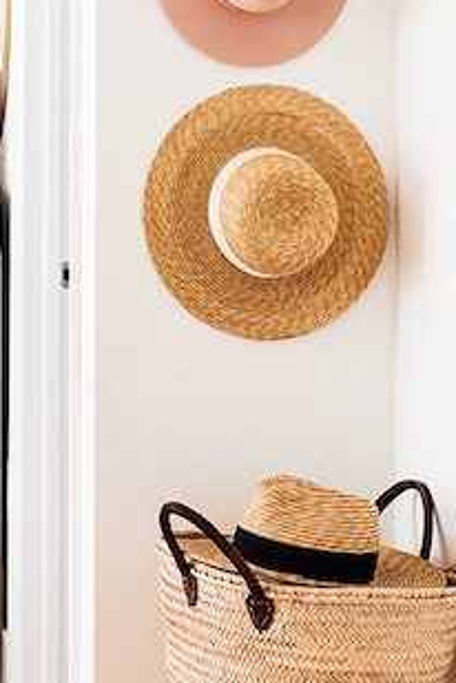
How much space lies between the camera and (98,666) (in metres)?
2.60

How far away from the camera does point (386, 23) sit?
2.66 metres

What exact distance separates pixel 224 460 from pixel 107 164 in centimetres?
48

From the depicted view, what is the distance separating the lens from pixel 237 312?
260 cm

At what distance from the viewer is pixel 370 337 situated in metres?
2.67

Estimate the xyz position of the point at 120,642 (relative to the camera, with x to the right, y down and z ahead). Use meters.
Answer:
(-0.16, 0.45, 2.61)

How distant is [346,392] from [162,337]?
0.30 metres

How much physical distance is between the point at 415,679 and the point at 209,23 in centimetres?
102

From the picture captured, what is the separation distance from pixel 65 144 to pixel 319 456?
1.35m

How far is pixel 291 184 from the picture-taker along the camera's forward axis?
2.48 meters

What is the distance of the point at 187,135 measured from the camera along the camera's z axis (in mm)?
2580

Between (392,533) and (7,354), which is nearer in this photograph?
(392,533)

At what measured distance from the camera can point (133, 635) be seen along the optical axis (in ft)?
8.57

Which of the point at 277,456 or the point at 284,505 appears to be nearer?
the point at 284,505

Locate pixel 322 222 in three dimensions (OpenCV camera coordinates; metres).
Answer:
(0.14, -0.17, 2.50)

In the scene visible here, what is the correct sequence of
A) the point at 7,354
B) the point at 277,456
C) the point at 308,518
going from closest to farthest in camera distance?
the point at 308,518 → the point at 277,456 → the point at 7,354

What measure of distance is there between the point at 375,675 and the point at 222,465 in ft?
1.74

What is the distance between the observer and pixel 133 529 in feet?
8.53

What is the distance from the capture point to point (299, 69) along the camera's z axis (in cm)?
264

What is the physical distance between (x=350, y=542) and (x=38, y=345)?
5.56 feet

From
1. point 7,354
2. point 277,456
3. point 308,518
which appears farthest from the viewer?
point 7,354

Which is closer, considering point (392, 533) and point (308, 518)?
point (308, 518)

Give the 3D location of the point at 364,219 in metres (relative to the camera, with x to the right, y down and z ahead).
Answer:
(0.21, -0.18, 2.61)
